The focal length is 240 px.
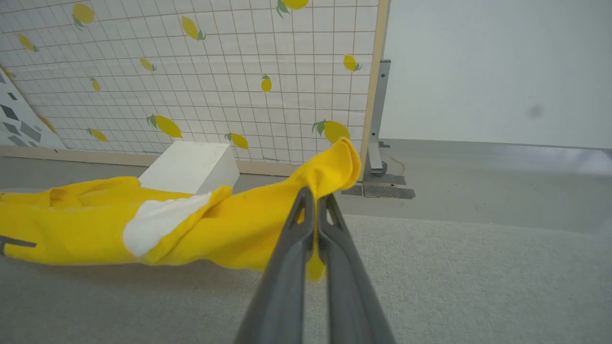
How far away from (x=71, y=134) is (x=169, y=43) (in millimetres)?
678

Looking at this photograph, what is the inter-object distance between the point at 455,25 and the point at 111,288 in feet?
2.995

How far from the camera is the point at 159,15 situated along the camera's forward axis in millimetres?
576

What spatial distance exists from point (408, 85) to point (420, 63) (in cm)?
7.3

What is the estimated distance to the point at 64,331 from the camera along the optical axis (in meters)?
0.193

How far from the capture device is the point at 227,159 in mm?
807

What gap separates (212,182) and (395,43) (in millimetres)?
695

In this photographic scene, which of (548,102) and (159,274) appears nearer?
(159,274)

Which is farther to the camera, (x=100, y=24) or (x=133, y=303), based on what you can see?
(x=100, y=24)

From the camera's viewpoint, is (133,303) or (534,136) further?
(534,136)

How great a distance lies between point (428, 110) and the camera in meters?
0.813

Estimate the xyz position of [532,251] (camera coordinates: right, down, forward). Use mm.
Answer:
(252, 90, 251)

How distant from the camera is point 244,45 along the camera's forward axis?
59.9cm

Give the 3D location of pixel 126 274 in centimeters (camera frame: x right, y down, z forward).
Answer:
(-18.6, 10.8, 23.7)

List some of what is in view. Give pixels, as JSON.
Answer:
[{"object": "garment", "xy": [230, 230]}]

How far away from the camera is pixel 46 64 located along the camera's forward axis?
0.709 meters

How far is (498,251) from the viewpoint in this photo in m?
0.251

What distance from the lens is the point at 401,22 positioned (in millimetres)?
658
